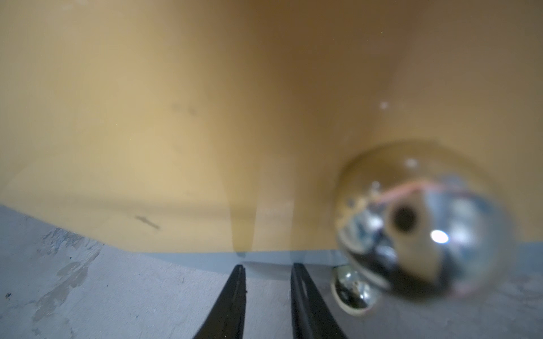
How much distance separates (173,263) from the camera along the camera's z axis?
187 millimetres

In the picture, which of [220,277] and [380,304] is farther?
[220,277]

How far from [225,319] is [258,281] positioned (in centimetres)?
10.5

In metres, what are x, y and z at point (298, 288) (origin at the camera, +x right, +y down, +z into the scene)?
(0.013, 0.048, 0.081)

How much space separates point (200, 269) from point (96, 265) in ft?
0.438

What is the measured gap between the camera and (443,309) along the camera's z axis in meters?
0.120

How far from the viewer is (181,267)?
18.4 cm

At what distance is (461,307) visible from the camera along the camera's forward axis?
0.389 feet

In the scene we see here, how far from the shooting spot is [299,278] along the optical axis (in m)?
0.083

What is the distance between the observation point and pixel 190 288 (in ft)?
0.556

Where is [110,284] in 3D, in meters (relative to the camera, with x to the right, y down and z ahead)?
(-0.161, 0.111, 0.193)

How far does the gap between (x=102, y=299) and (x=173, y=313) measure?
86 millimetres

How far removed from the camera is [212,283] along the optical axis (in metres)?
0.167

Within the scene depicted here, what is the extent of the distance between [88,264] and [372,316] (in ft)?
0.942

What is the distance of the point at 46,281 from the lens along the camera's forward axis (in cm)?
21.8

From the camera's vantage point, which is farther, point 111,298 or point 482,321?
point 111,298

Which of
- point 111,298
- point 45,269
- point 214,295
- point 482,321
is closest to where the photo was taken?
point 482,321

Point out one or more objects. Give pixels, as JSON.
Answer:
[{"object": "shiny knob", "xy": [420, 223]}]
